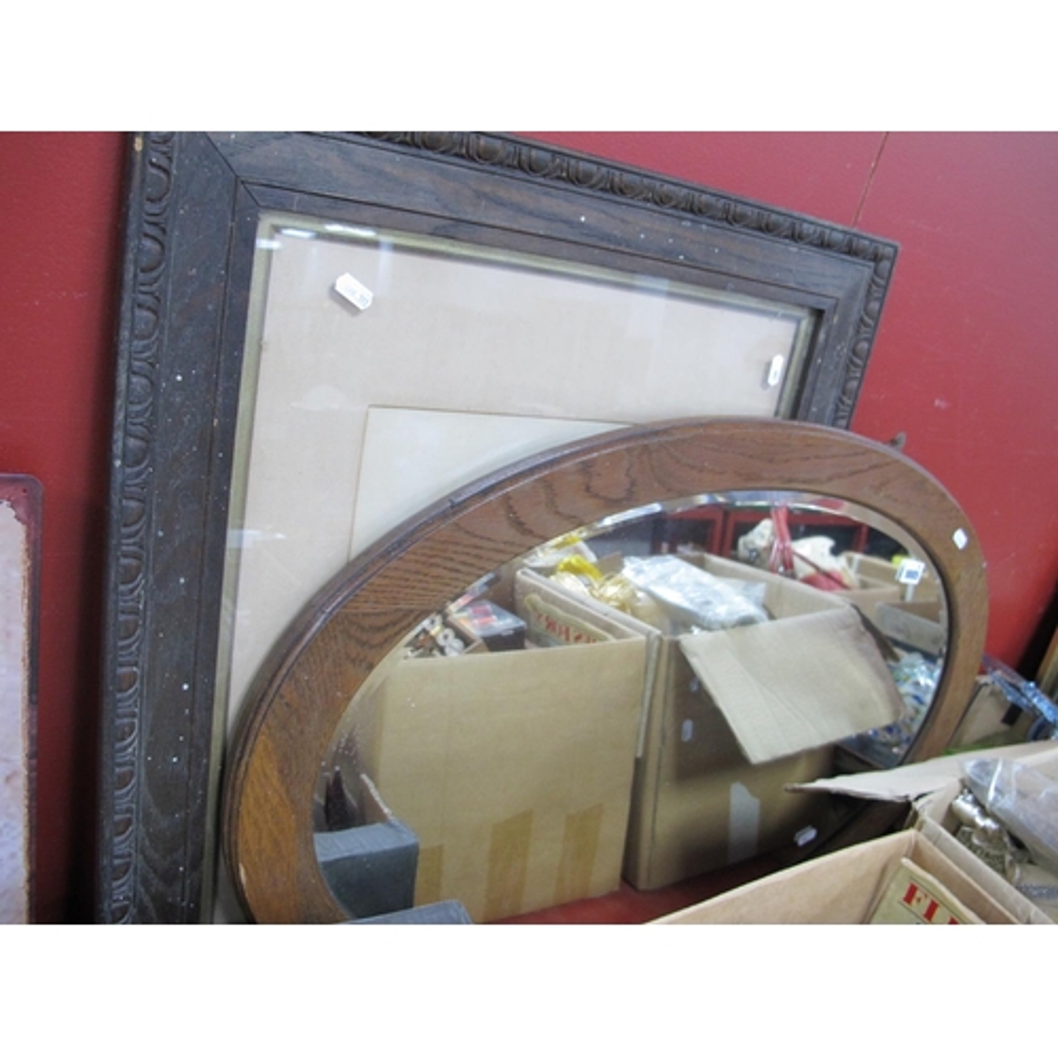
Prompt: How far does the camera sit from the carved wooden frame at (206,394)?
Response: Approximately 74.8 cm.

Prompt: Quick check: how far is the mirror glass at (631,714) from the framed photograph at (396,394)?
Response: roughly 37.9 cm

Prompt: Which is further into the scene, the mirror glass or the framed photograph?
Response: The mirror glass, I'd say.

